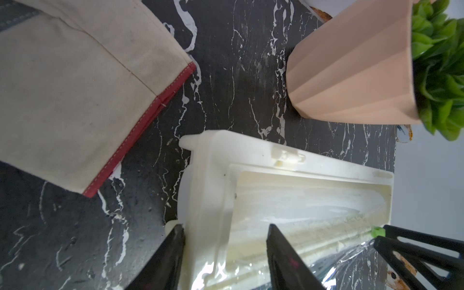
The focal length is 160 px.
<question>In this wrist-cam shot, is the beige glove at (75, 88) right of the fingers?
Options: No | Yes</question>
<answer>No</answer>
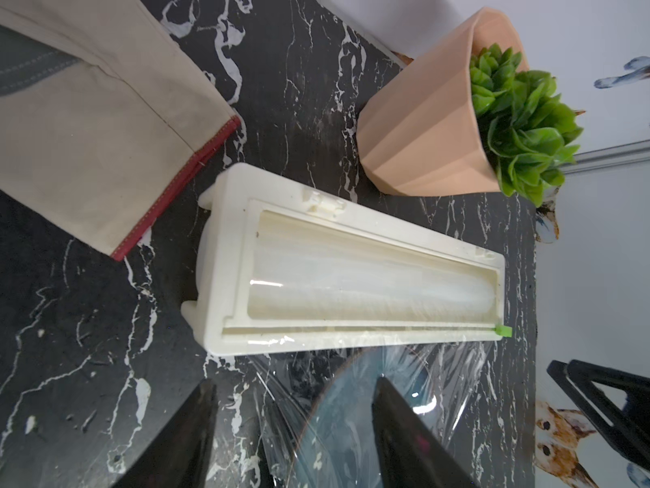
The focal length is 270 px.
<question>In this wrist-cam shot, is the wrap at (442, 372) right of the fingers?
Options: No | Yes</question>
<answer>Yes</answer>
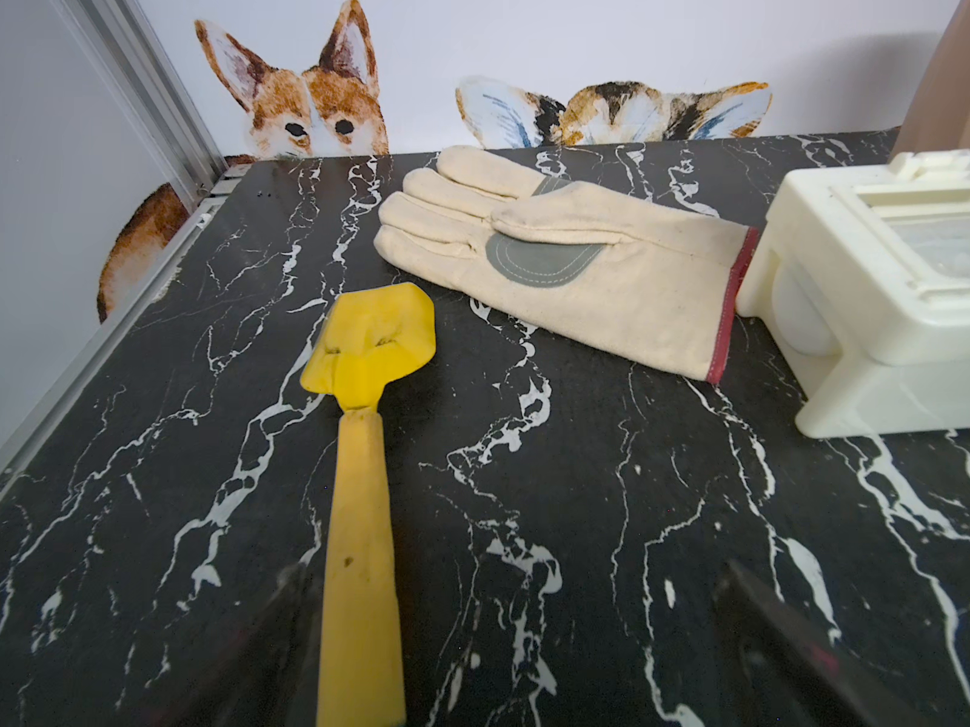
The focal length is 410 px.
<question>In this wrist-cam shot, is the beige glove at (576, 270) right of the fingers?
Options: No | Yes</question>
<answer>Yes</answer>
